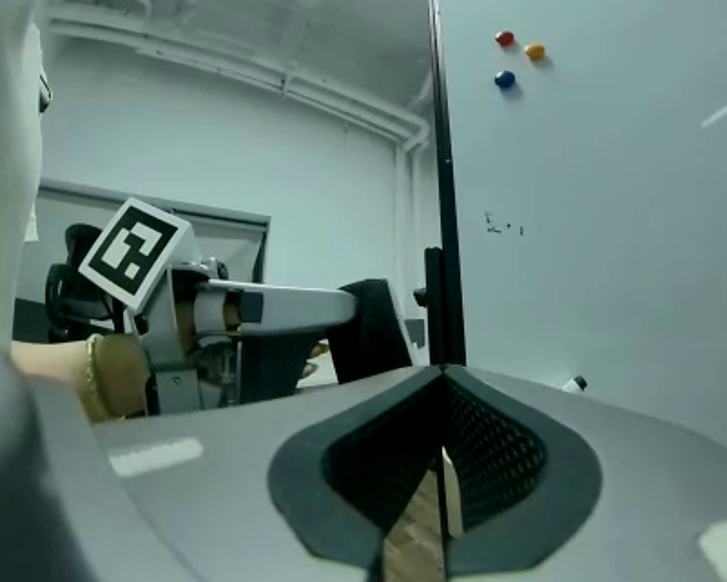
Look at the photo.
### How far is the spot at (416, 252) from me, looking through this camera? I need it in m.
~2.410 m

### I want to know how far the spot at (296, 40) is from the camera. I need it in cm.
~193.1 cm

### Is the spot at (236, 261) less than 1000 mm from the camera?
no

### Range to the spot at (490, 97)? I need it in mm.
~281 mm

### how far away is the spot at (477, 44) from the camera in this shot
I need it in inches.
~11.5 in

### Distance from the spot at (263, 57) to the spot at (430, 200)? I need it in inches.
~72.9 in

